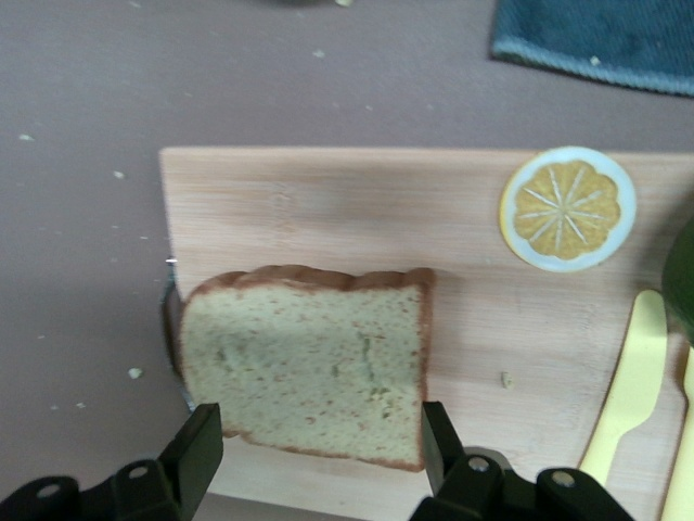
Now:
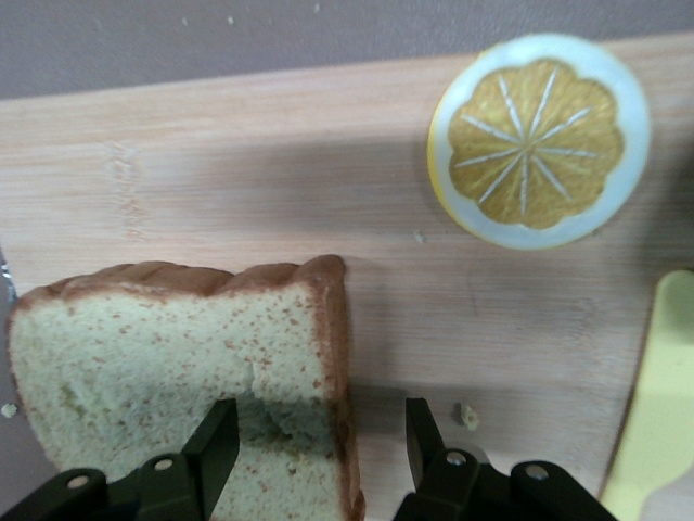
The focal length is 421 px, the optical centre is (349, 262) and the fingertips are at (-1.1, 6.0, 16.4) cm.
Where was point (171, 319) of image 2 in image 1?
[316, 305]
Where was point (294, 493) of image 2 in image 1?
[384, 431]
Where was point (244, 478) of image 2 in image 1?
[348, 420]
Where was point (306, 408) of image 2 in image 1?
[403, 370]
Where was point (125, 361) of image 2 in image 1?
[273, 334]
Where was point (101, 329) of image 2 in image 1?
[260, 310]
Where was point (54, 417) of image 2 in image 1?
[206, 373]
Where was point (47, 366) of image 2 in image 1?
[209, 335]
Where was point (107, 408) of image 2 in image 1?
[251, 368]
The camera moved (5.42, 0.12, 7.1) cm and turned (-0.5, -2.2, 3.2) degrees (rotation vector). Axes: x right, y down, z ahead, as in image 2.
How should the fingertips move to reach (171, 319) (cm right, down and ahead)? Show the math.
In image 1: (316, 305)
Lens distortion: small
Without the rotation = (316, 305) rotated by (0.5, 2.2, -3.2) degrees = (335, 303)
Disparity in x = 335 - 171 = 164 px
Pixels from centre = 335 - 349 = -14 px
Depth = (focal length × move right - pixels from centre × move ahead) / disparity = (421 × 5.42 - (-14) × 7.1) / 164 = (2281.82 - (-99.4)) / 164 = 2381.22 / 164 = 14.5 cm
Right of the camera = (x - centre x) × depth / focal length = (171 - 349) × 14.5 / 421 = -6.1 cm
Down from the camera = (y - centre y) × depth / focal length = (319 - 262) × 14.5 / 421 = 2.0 cm
Offset = (right, down, depth) - fingertips = (-6.1, 2.0, 14.5) - (-1.1, 6.0, 16.4) = (-5.0, -4.0, -1.9) cm
Between the fingers? no
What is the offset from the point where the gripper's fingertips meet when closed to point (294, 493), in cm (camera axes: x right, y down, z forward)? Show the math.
In image 1: (384, 431)
Lens distortion: small
Without the rotation = (384, 431) rotated by (0.5, 2.2, -3.2) degrees = (409, 425)
Disparity in x = 409 - 294 = 115 px
Pixels from centre = 409 - 349 = 60 px
Depth = (focal length × move right - pixels from centre × move ahead) / disparity = (421 × 5.42 - 60 × 7.1) / 115 = (2281.82 - 426) / 115 = 1855.82 / 115 = 16.1 cm
Right of the camera = (x - centre x) × depth / focal length = (294 - 349) × 16.1 / 421 = -2.1 cm
Down from the camera = (y - centre y) × depth / focal length = (493 - 262) × 16.1 / 421 = 8.8 cm
Offset = (right, down, depth) - fingertips = (-2.1, 8.8, 16.1) - (-1.1, 6.0, 16.4) = (-1.0, 2.8, -0.3) cm
Between the fingers? no
